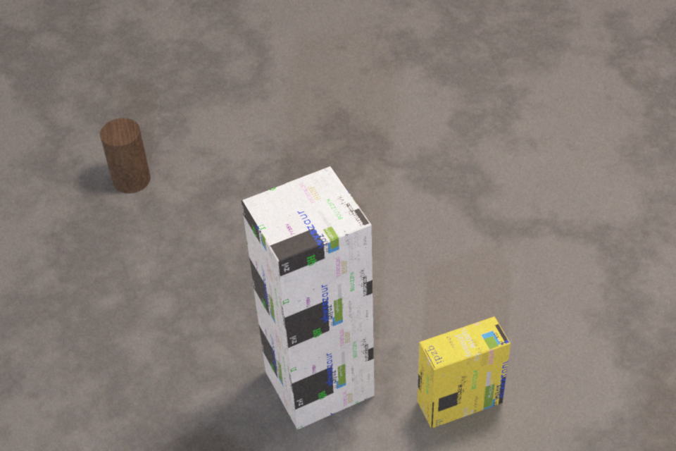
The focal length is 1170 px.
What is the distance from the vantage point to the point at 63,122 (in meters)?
1.234

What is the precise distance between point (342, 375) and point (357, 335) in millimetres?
48

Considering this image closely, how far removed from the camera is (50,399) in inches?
39.68

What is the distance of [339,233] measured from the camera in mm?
825

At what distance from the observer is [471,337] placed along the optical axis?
3.043 feet

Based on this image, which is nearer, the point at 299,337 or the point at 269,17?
the point at 299,337

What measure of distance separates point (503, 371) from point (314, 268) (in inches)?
8.32

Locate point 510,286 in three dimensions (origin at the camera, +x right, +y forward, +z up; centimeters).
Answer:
(15.9, 107.2, -5.6)

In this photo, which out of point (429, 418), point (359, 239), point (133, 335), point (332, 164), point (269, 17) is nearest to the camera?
point (359, 239)

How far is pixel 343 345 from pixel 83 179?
393mm

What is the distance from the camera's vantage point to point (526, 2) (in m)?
1.340

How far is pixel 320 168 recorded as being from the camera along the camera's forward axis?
46.39 inches

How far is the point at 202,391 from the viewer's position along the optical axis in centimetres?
100.8

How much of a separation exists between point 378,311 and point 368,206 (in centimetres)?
12.8

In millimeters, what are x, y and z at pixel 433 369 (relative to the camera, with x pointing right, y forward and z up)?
(75, 911, -113)

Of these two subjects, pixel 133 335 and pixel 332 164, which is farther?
pixel 332 164

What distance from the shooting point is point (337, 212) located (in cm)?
83.8
